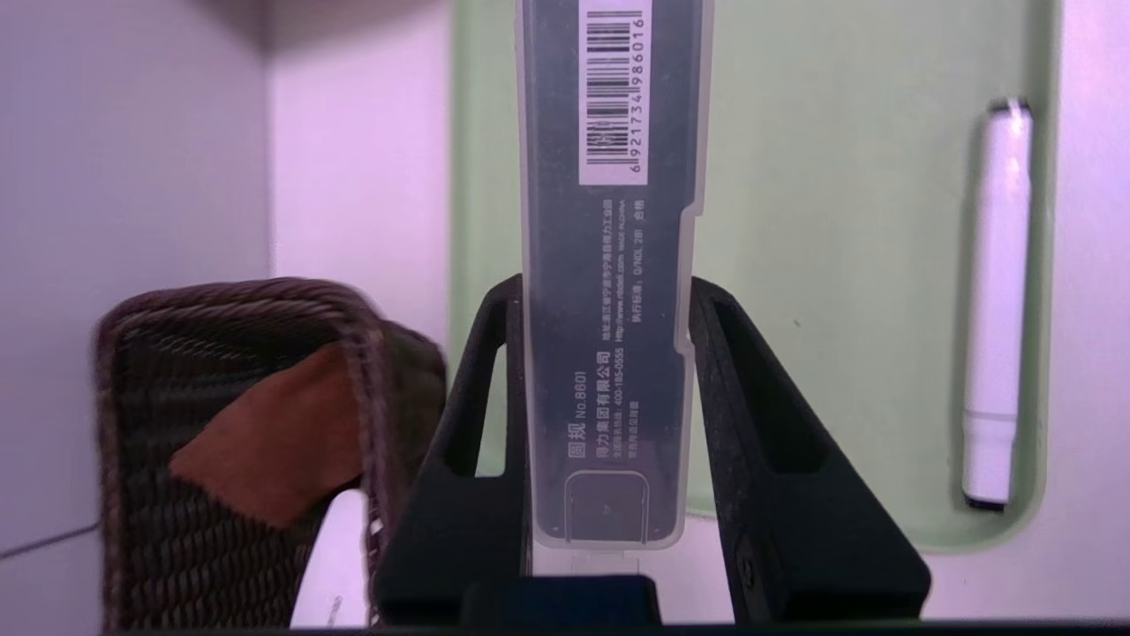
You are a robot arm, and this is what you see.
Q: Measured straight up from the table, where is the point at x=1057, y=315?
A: 0.0 cm.
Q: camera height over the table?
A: 27.1 cm.
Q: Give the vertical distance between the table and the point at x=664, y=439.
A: 15.1 cm.
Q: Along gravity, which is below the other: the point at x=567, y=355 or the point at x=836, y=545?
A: The point at x=567, y=355.
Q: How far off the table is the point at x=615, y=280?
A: 16.4 cm.
